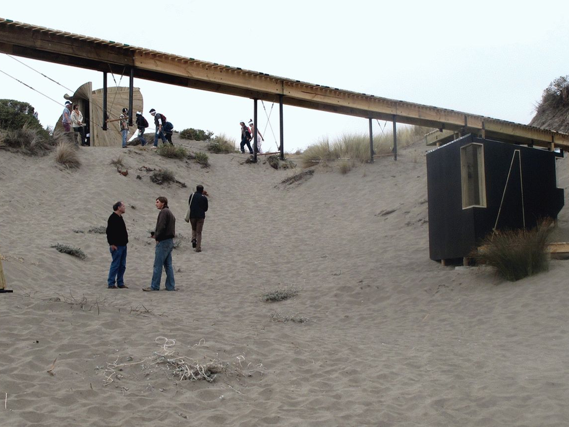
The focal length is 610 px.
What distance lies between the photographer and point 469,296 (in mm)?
11345

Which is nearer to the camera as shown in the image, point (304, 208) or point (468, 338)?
point (468, 338)

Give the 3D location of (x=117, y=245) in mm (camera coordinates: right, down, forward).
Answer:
(-3179, 614, 11655)

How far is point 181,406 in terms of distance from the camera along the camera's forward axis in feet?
20.1

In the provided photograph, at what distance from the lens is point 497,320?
32.3 ft

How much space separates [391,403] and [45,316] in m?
4.71

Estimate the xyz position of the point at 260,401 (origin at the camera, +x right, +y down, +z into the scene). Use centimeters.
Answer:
(-25, 198, 645)

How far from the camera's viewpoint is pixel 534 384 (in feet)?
22.2

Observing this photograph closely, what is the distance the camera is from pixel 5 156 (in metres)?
21.5

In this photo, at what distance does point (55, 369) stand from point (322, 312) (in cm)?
572

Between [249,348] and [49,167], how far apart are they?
52.9 feet

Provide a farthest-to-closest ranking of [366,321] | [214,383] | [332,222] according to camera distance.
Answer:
[332,222]
[366,321]
[214,383]

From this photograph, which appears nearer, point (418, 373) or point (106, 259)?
point (418, 373)

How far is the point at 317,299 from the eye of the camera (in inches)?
484

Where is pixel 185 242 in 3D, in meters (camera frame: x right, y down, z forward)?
(-2.88, 0.85, 17.69)

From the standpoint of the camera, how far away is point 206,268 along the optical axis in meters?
15.1

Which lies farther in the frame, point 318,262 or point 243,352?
point 318,262

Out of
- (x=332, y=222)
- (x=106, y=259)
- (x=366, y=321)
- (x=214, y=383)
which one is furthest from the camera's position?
(x=332, y=222)

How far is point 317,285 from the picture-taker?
13.5 metres

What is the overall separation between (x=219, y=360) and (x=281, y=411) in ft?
4.93

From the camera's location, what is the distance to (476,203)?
12.6 metres

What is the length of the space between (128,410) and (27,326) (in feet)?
8.48

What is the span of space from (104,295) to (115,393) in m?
5.08
